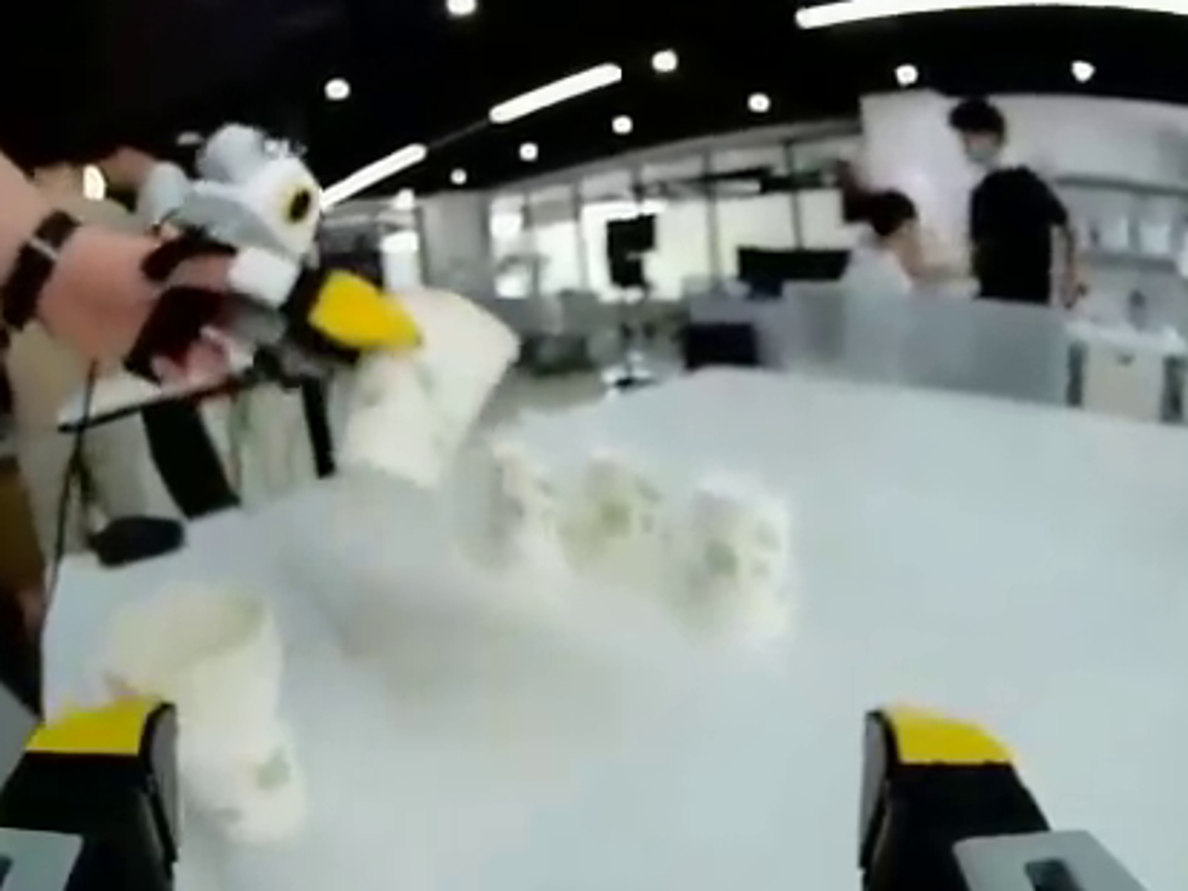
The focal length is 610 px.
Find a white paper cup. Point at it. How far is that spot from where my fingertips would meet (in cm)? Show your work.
Where the fingertips would meet: pixel (567, 693), depth ≈ 12.8 cm
White paper cup: pixel (415, 400), depth ≈ 26.6 cm
Forward = object depth - fingertip depth = 26.6 - 12.8 = 13.8 cm
Right of the fingertips ≈ -5.6 cm
Down from the fingertips ≈ -7.5 cm
Distance = √(forward² + right² + down²) = √(13.8² + (-5.6)² + (-7.5)²) = 16.7 cm
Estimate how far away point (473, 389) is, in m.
0.28
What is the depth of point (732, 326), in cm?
437.8
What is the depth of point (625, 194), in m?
5.30
